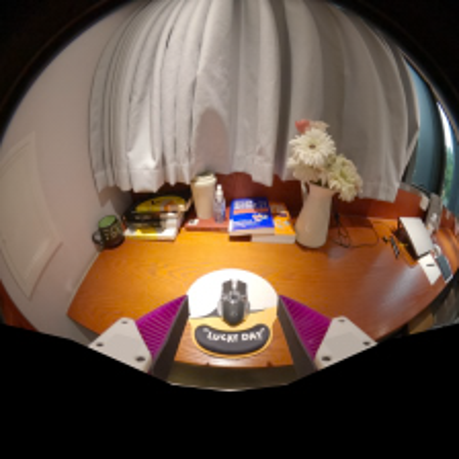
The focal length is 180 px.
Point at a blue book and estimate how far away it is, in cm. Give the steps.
Location: (246, 216)
Opposite edges: (230, 216), (271, 216)
Size in pixels = 271 - 230 = 41 px
Physical size: about 14.4 cm
Depth = focal length * physical size / size in pixels = 180 * 14.4 / 41 = 63.2 cm
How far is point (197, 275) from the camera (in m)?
0.482
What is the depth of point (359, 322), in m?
0.323
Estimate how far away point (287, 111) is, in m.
0.458
